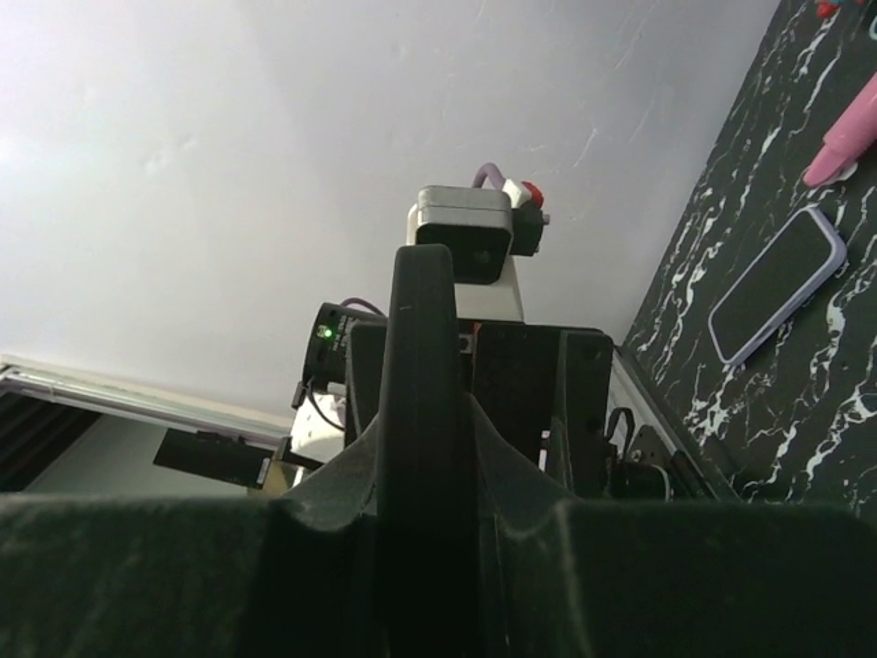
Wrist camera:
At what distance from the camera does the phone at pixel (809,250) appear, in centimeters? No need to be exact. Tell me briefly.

The phone at pixel (809,250) lies at roughly 46 centimeters from the camera.

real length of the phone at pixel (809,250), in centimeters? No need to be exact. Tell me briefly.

The longest measurement of the phone at pixel (809,250) is around 15 centimeters.

